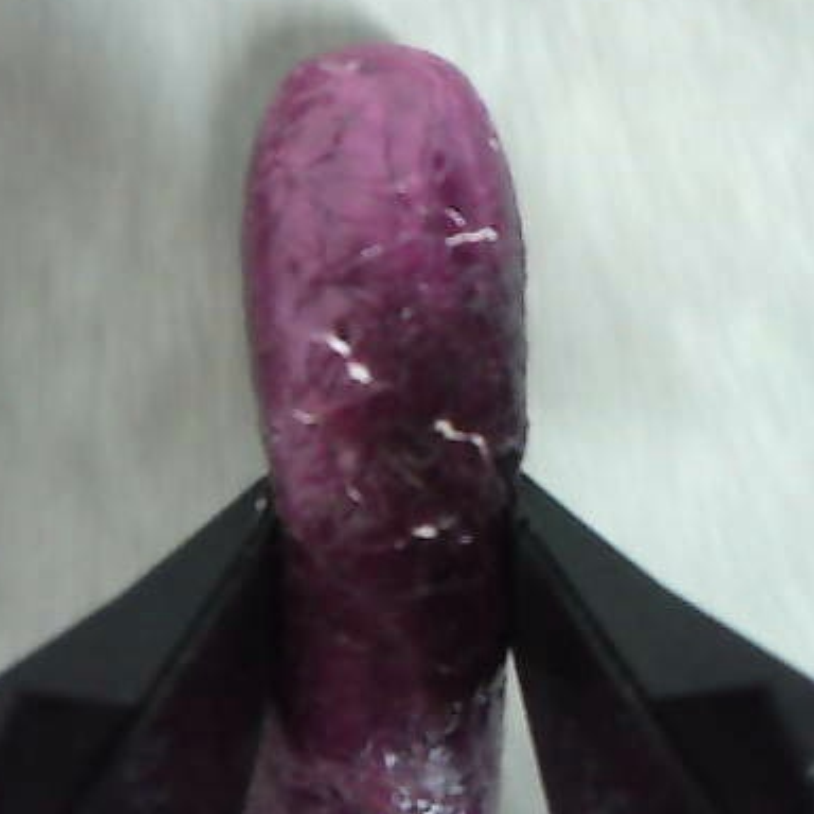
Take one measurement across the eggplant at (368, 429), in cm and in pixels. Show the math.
Real size ≈ 3.1 cm
Edges: (261, 429), (524, 429)
Size in the image = 524 - 261 = 263 px
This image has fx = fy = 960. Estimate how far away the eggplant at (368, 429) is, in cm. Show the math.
Depth = focal length × real size / size in the image = 960 × 3.1 / 263 = 11.3 cm
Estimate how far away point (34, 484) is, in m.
0.15
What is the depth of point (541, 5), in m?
0.16
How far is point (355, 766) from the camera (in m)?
0.11
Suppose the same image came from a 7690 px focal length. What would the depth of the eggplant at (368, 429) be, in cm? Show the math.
Depth = focal length × real size / size in the image = 7690 × 3.1 / 263 = 90.6 cm
